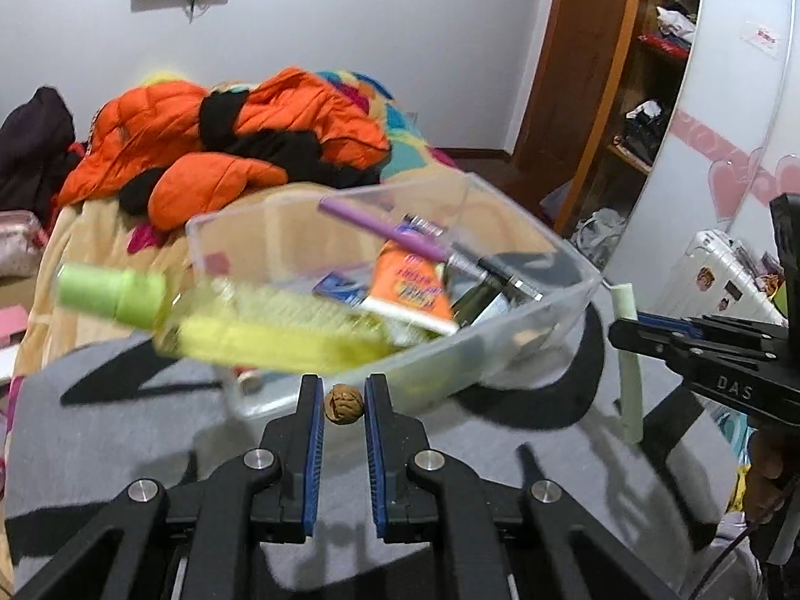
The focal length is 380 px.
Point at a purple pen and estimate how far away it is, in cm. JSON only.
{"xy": [382, 228], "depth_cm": 26.5}
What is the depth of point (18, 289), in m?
0.568
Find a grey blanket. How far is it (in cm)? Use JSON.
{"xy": [531, 448], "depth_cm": 21.3}
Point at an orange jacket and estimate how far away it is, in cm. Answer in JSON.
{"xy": [235, 133], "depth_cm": 61.9}
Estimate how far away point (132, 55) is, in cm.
118.0
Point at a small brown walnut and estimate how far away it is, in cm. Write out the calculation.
Pixel: (344, 406)
Opposite edges: (344, 384), (344, 425)
Span in pixels = 425 - 384 = 41 px
Actual span ~ 1.3 cm
Depth = focal length * actual span / span in pixels = 380 * 1.3 / 41 = 12.0 cm
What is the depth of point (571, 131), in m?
1.825
